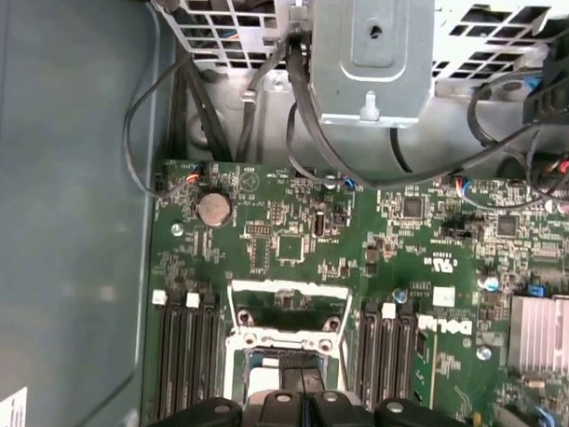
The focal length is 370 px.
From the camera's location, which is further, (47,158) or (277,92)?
(277,92)

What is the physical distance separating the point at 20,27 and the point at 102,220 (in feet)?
0.289

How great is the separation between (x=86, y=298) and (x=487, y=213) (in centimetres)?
22.8

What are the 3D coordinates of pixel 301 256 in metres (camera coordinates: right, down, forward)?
(0.010, 0.027, 0.231)

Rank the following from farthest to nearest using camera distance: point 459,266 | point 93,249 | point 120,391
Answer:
1. point 459,266
2. point 120,391
3. point 93,249

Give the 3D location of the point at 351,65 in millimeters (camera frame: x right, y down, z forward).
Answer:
(27, -60, 150)

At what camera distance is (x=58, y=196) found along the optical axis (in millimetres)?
143

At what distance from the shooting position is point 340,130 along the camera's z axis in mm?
246

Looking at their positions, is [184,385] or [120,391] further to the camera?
[184,385]

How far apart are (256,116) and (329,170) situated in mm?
63

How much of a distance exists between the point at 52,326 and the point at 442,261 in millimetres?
209

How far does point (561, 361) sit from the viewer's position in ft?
0.712

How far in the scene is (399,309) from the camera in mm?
215

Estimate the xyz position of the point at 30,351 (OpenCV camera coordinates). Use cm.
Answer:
(-9.4, 5.1, 13.2)

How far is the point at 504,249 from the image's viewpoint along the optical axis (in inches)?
8.95

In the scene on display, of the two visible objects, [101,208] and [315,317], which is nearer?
[101,208]

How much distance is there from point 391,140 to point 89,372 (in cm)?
21.2

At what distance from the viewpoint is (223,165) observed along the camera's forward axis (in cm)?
23.4

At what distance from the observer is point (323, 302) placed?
0.230 meters

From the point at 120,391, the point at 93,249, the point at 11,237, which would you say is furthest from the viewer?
the point at 120,391

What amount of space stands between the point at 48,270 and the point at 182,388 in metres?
0.129

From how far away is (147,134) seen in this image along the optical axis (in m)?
0.222

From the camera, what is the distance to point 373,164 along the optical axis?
244 mm
